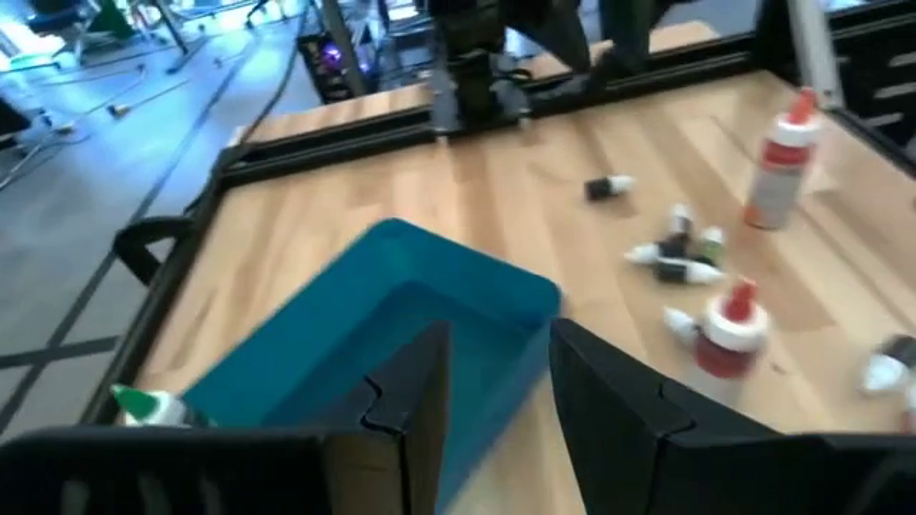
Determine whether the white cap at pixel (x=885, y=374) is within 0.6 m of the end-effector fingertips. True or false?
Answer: true
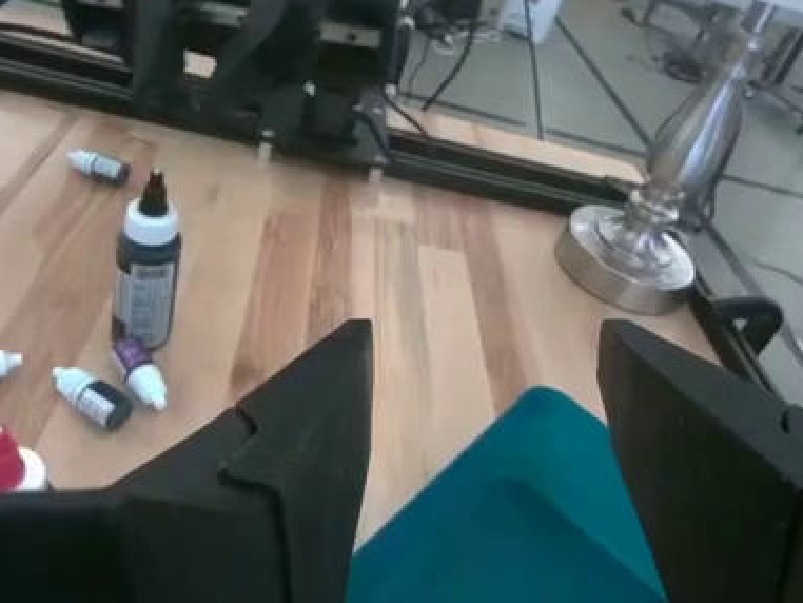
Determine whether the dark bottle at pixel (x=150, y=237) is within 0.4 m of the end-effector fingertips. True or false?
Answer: true
